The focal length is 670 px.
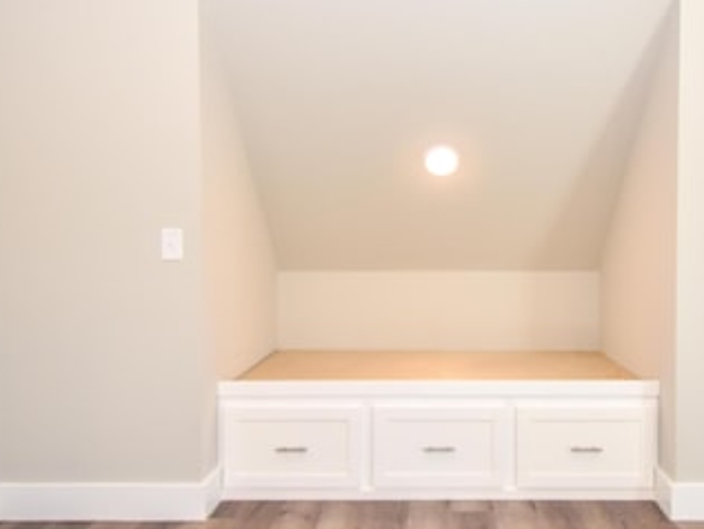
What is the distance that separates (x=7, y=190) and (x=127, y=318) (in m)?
0.67

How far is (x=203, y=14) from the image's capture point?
2.64m

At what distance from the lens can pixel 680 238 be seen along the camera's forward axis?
8.01 feet

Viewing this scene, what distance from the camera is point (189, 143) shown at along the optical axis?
2.64m

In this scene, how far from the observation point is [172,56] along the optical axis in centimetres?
263

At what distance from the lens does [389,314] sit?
3.77 m

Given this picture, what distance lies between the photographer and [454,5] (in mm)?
2532

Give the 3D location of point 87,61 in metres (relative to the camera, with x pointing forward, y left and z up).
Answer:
(2.68, 0.98, 0.77)

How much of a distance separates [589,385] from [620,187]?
3.26ft

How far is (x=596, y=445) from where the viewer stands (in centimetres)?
272

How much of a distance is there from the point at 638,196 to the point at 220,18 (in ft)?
6.25

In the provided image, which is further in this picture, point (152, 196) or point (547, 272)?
point (547, 272)

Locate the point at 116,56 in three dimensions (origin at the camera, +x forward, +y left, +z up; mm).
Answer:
(2659, 874, 785)

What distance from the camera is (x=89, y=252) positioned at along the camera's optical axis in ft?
8.90

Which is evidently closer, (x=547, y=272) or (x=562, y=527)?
(x=562, y=527)

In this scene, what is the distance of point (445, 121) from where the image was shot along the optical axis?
293 centimetres

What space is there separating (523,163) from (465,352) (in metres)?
1.09

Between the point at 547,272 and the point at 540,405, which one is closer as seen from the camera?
the point at 540,405

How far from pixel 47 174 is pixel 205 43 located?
78cm

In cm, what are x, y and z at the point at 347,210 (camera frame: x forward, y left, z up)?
(339, 1, 27)

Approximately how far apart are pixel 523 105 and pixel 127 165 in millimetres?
1609
